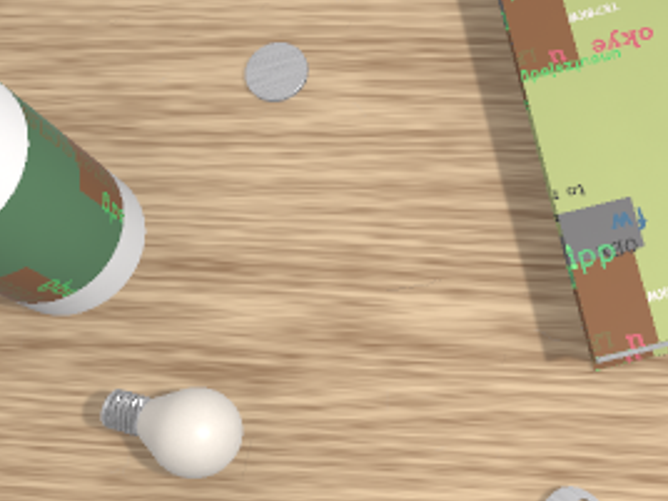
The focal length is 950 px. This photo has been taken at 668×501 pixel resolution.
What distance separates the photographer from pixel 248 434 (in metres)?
0.288

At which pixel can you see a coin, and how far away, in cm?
(277,71), 32.2 cm

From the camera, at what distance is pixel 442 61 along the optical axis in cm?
31.1

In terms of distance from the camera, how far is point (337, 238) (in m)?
0.301

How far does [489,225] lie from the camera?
0.289 m

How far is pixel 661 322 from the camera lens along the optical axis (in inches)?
9.72

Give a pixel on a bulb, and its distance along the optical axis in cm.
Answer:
(180, 427), 26.6 cm
